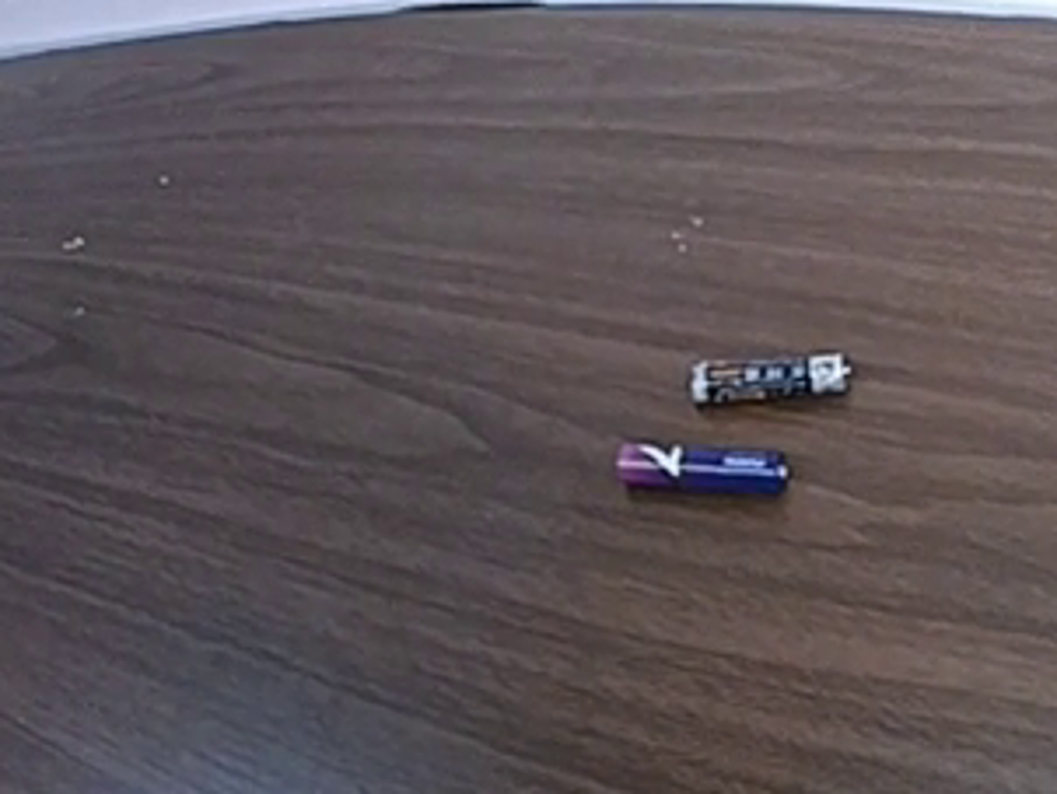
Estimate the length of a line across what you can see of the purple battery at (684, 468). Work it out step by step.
Physical size ≈ 4.4 cm
Edges: (617, 466), (788, 472)
Size in pixels = √((788 − 617)² + (472 − 466)²) = 171 px
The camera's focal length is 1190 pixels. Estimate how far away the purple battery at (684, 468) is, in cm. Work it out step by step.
Distance = focal length × physical size ÷ size in pixels = 1190 × 4.4 ÷ 171 = 30.6 cm
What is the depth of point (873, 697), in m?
0.252
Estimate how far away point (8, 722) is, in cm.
34.0
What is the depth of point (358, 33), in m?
0.529
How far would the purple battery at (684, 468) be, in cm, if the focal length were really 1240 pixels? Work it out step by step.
Distance = focal length × physical size ÷ size in pixels = 1240 × 4.4 ÷ 171 = 31.9 cm
